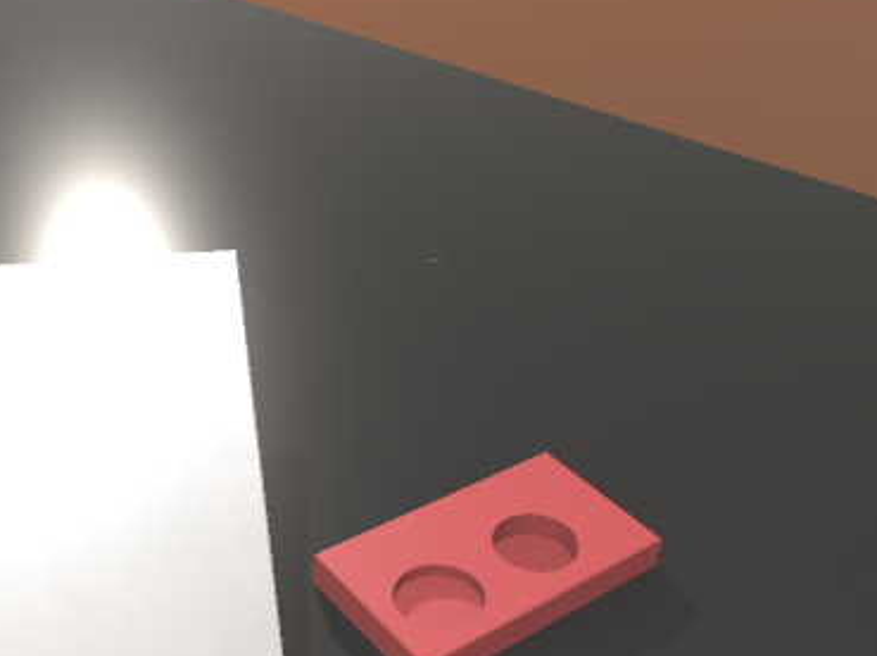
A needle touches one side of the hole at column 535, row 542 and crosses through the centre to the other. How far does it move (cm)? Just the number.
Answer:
2.4
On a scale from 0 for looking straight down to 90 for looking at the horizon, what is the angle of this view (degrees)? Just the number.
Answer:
59
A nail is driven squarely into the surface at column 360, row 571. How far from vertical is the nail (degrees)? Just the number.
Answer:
0
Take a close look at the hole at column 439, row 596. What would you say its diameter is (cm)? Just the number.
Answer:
2.4
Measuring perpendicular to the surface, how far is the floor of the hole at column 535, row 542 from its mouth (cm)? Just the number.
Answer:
0.8
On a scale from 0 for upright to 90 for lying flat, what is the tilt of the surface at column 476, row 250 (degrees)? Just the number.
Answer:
90
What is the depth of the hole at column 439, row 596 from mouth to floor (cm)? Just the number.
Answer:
0.4
